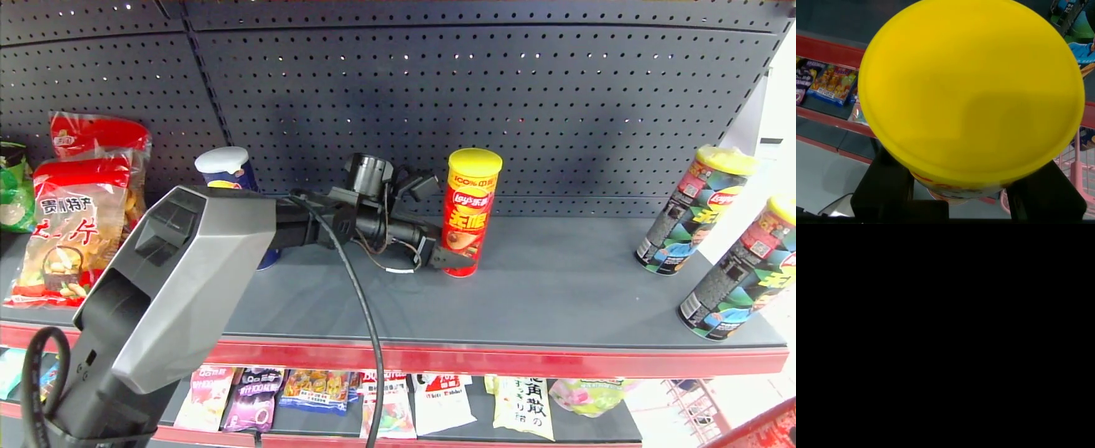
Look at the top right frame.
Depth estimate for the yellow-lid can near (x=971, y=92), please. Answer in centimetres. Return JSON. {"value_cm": 7.1}
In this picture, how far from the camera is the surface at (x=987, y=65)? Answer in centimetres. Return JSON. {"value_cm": 7.5}
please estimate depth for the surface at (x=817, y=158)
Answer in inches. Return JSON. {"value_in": 46.2}
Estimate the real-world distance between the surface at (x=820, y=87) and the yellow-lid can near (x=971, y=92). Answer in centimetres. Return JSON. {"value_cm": 85.1}
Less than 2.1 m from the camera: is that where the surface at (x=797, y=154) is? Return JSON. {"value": true}
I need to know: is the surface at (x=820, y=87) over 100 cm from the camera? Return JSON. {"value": false}
